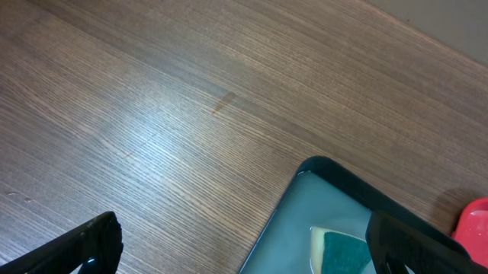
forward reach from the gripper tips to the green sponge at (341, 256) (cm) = 8.4
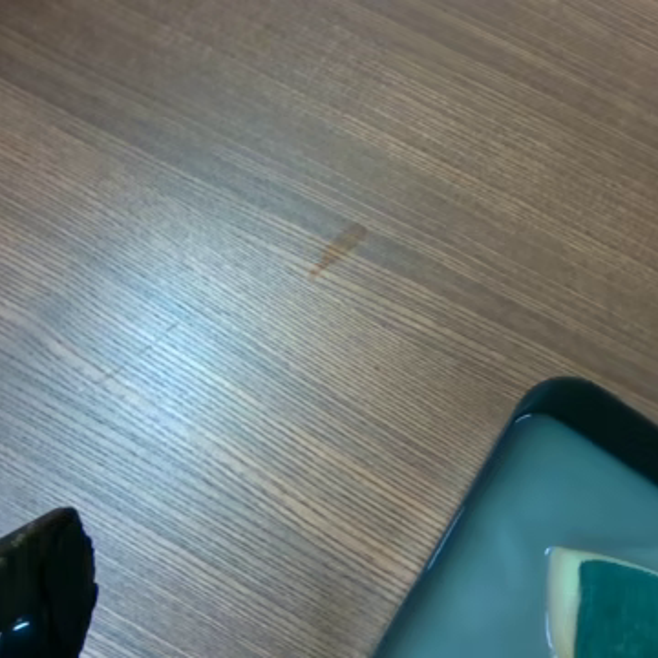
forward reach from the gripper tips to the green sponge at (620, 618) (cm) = 8.3
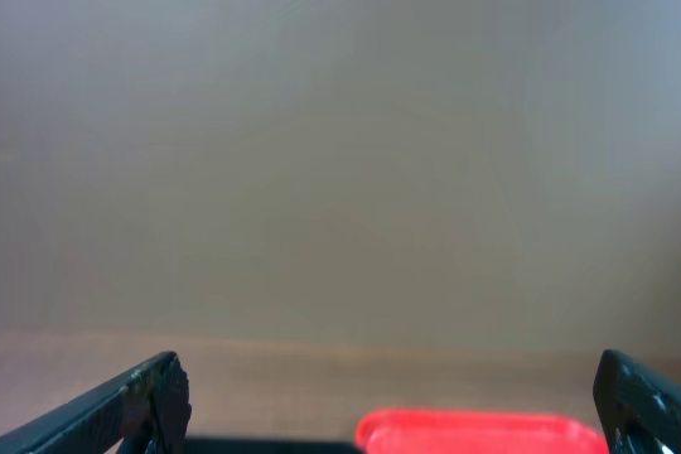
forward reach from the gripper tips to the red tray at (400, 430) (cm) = 24.5
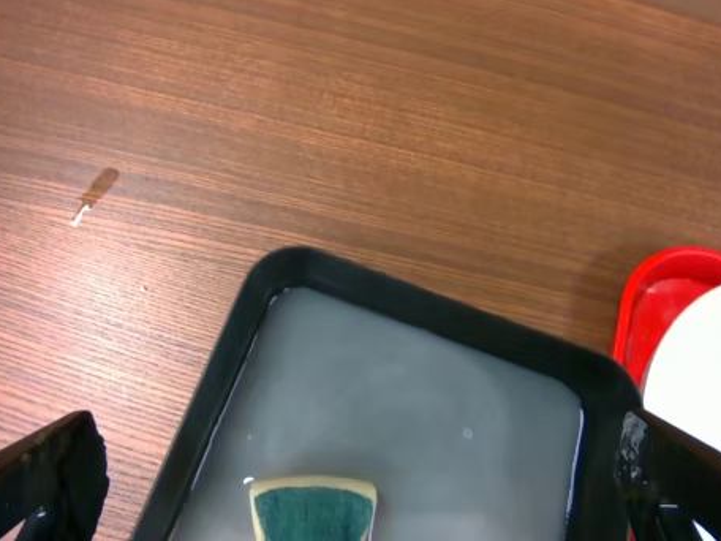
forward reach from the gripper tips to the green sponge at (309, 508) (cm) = 7.3
